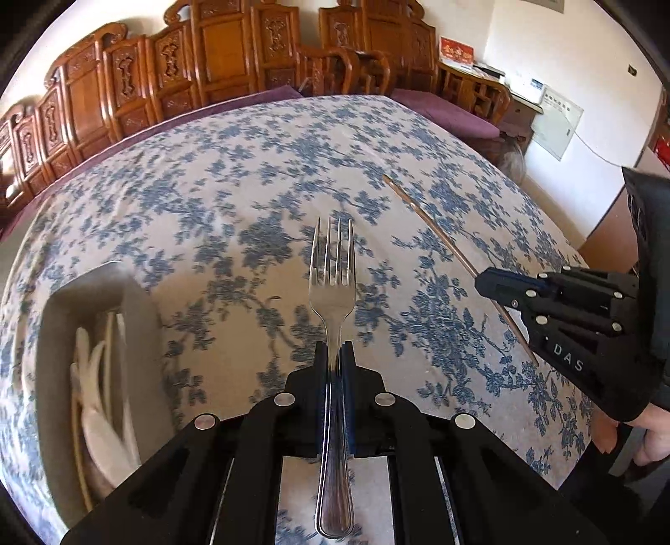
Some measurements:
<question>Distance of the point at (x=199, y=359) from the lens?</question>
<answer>0.166 meters.</answer>
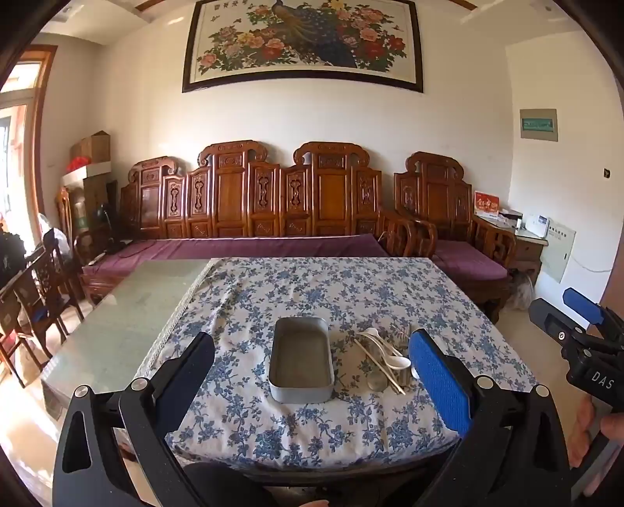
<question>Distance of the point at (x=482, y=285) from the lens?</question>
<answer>1.144 meters.</answer>
